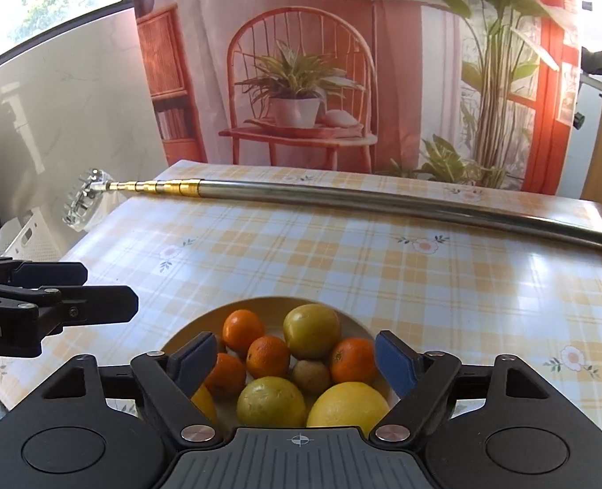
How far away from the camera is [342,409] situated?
18.0 centimetres

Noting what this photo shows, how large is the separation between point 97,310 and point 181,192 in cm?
43.4

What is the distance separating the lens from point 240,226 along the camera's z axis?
448mm

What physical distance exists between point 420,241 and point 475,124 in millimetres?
478

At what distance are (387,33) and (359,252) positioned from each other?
564 mm

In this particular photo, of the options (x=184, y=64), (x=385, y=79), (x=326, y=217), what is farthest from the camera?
(x=184, y=64)

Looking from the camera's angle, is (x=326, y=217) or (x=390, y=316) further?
(x=326, y=217)

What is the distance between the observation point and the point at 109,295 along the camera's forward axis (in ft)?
0.443

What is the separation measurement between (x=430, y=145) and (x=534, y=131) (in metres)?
0.272

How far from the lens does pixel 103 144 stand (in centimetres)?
116.4

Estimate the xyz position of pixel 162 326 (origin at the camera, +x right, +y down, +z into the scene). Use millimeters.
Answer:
(-141, 83, 311)

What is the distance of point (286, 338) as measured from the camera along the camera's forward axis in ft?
0.824

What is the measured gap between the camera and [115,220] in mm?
504

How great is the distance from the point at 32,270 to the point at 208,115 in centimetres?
86.2

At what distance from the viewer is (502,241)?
0.371 m

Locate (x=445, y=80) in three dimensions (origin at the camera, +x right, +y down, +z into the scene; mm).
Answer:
(329, -378, 642)

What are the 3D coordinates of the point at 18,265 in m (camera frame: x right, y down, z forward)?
(-0.198, 0.012, 0.170)

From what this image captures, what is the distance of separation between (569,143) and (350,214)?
62.0 centimetres

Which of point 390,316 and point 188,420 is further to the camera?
point 390,316

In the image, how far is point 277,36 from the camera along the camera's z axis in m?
0.716

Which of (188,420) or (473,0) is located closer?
(188,420)

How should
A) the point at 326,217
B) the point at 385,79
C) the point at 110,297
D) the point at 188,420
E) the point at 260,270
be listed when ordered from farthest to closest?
the point at 385,79
the point at 326,217
the point at 260,270
the point at 110,297
the point at 188,420

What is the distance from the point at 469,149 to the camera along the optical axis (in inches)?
28.00
